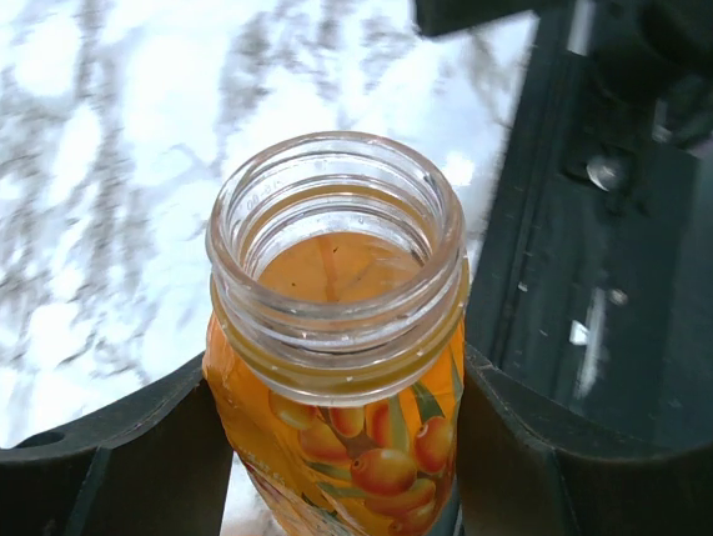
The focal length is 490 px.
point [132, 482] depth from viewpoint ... 3.0 in.
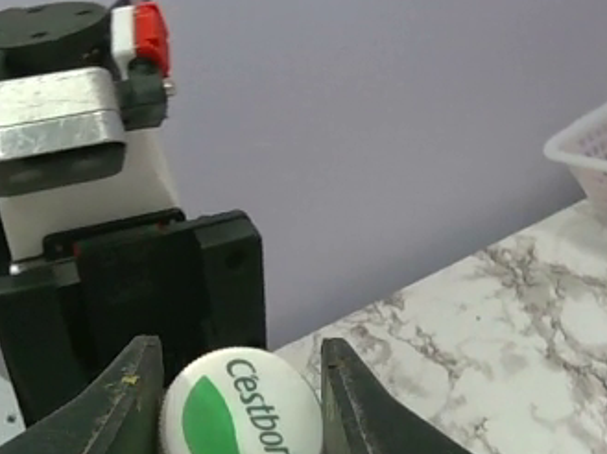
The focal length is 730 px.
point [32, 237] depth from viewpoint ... 9.3 in.
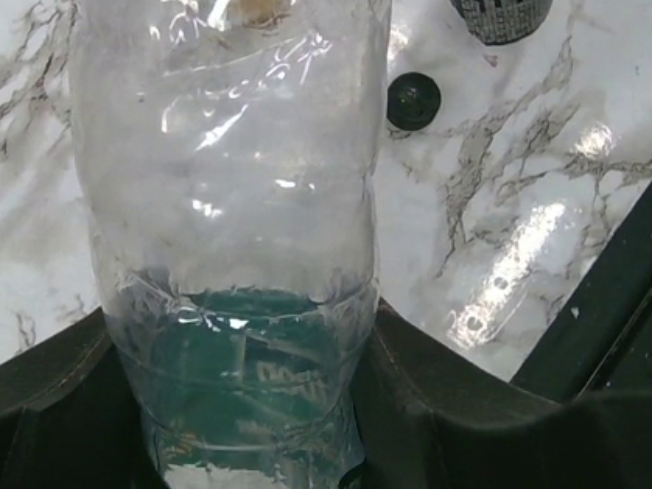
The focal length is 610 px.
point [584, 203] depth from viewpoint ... 13.3 in.
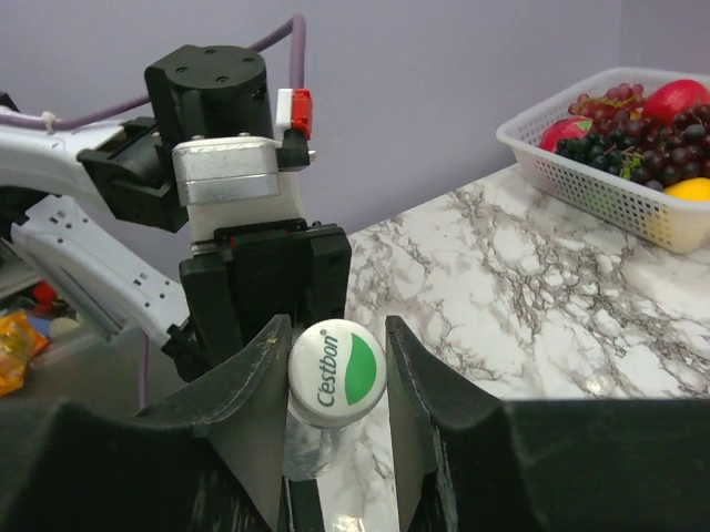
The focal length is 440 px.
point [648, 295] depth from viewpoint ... 19.6 in.
